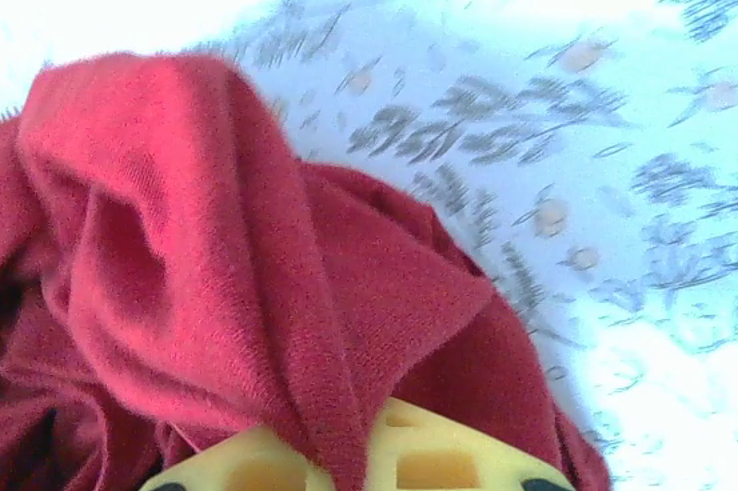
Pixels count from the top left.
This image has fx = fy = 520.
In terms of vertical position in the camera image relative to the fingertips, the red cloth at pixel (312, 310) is further up.
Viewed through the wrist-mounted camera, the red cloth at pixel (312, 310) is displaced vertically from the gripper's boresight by 0.9 in up.
